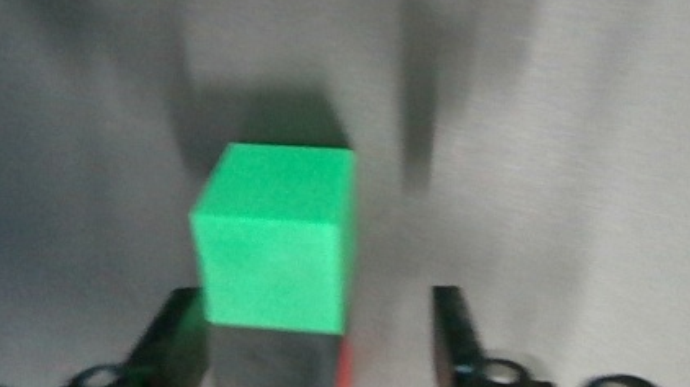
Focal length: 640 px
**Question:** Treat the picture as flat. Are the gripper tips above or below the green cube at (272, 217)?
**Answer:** Below.

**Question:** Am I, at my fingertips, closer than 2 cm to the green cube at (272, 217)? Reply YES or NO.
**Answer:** NO.

